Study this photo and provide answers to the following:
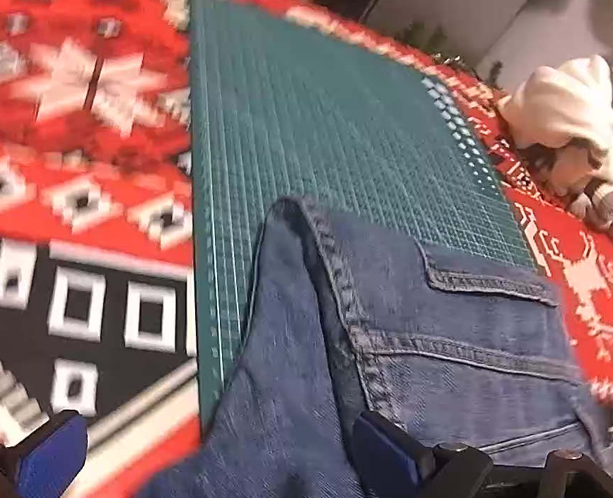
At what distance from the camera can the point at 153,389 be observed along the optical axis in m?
0.206

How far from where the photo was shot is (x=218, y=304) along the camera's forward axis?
0.246m

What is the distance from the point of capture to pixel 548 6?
1.696 m

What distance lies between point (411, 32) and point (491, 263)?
1535 mm

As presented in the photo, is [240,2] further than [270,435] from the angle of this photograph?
Yes

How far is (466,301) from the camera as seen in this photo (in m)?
0.292

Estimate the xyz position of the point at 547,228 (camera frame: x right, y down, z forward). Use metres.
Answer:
(0.242, -0.024, 0.488)

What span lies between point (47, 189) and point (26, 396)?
109 mm

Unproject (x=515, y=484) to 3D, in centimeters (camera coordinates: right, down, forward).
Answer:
(4.2, 4.4, 9.0)

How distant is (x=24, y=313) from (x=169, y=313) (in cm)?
6.6

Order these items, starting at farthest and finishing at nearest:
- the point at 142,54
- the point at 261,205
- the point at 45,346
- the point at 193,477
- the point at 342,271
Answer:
1. the point at 142,54
2. the point at 261,205
3. the point at 342,271
4. the point at 45,346
5. the point at 193,477

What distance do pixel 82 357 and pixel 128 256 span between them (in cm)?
5.8

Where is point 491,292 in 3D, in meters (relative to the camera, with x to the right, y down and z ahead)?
(0.113, 0.024, 0.305)

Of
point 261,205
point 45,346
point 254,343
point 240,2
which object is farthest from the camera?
point 240,2

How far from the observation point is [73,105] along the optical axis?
28.1 centimetres

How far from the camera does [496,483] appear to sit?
91 millimetres

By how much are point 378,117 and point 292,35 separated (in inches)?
4.54

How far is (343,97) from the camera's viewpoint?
0.430 m

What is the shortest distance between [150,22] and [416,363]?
31.7cm

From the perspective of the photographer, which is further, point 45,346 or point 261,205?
point 261,205

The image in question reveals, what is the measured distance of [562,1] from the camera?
64.51 inches

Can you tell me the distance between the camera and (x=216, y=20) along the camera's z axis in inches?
16.42

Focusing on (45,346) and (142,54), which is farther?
(142,54)
